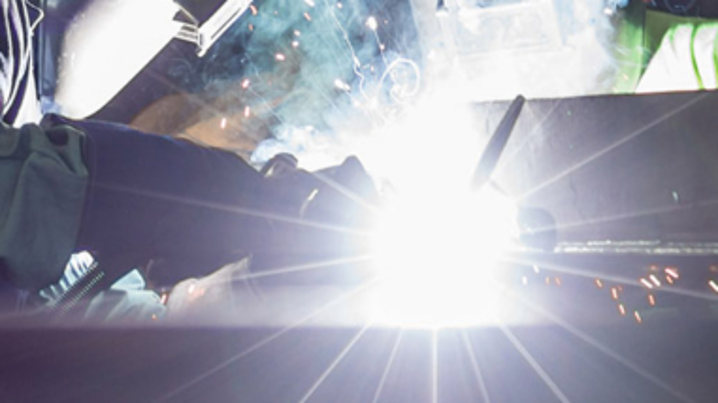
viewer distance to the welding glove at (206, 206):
118 centimetres
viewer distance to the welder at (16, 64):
134 centimetres
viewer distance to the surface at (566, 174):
154 centimetres
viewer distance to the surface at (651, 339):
84 centimetres
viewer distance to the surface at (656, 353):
84 centimetres
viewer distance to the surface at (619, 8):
181 centimetres
